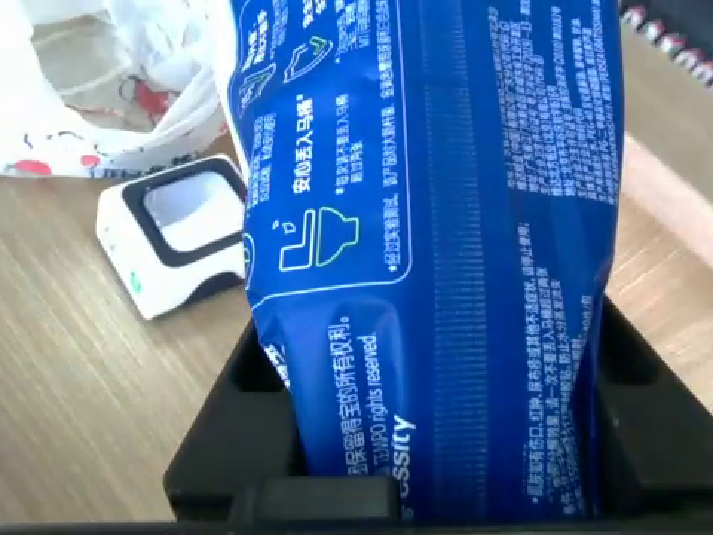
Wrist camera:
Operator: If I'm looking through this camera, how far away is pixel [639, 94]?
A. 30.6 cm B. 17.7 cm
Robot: A
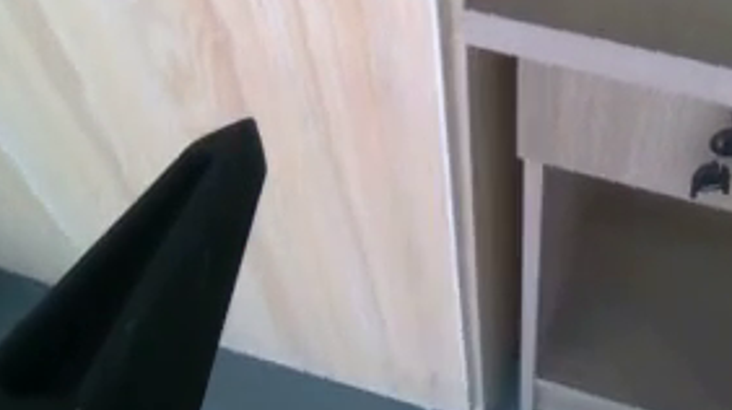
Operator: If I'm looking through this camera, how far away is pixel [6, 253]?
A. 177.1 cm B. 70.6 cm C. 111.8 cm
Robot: C
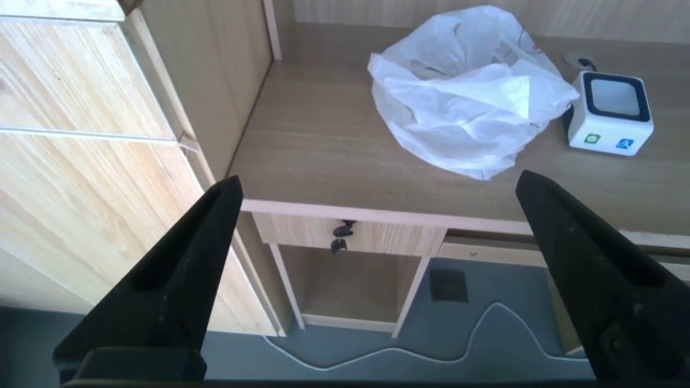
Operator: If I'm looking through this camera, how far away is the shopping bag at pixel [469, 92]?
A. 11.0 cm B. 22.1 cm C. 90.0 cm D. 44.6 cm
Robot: D
